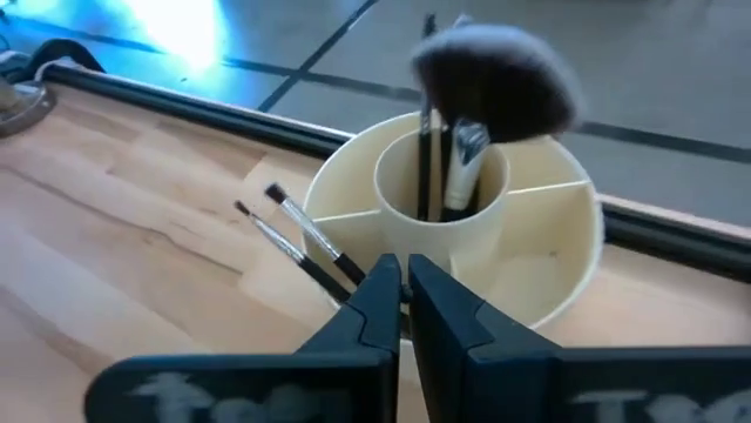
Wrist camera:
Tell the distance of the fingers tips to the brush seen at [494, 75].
Something like 8.8 centimetres.
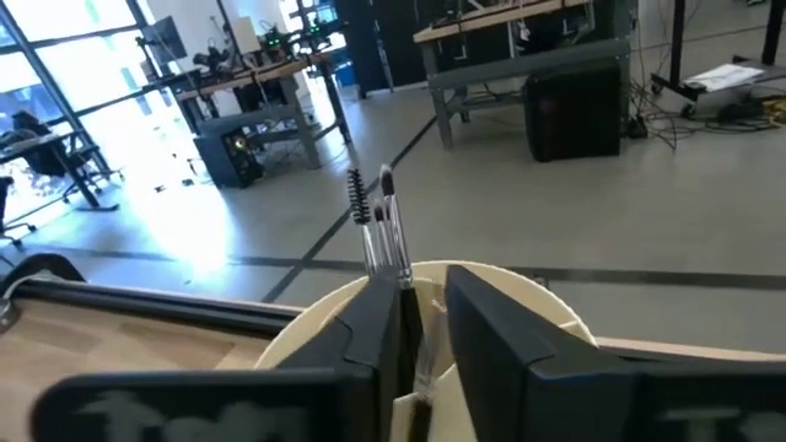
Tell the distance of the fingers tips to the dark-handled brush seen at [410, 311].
Something like 3.8 centimetres.
